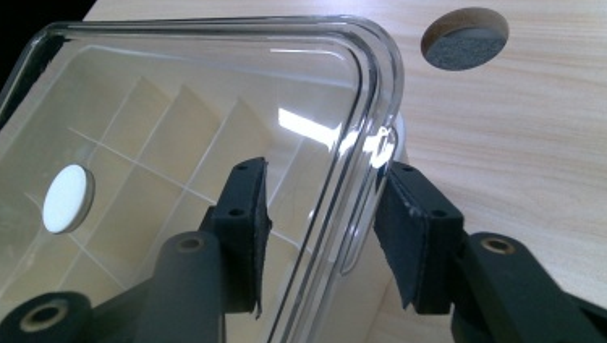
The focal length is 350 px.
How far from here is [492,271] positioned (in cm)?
6.5

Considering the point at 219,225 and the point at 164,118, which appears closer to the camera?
the point at 219,225

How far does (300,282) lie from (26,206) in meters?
0.291

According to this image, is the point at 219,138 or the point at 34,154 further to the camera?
the point at 34,154

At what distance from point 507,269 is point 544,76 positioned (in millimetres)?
168

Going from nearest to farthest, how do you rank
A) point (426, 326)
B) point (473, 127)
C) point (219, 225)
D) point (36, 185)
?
point (219, 225) < point (426, 326) < point (473, 127) < point (36, 185)

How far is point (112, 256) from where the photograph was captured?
21.8 cm

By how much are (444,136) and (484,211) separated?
47 millimetres

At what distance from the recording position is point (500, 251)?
0.232ft

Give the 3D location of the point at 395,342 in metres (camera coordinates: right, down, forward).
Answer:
(0.044, 0.081, 0.168)

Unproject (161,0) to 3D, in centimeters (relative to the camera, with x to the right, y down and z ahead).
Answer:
(-17.3, -20.7, 41.6)

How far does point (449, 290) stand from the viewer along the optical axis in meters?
0.078

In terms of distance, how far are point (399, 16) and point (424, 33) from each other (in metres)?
0.026

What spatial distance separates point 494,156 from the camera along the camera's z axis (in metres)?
0.184

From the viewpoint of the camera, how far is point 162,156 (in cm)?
23.4

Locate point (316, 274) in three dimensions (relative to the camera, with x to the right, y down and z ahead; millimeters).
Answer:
(3, 25, 86)

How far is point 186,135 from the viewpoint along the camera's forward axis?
0.245 meters

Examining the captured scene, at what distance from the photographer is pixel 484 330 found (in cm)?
6.5

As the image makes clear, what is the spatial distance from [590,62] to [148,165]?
10.15 inches

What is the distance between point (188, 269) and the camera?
6.0 centimetres

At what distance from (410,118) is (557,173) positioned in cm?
7.8

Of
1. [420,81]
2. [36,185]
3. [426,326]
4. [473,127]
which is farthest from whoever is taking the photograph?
[36,185]
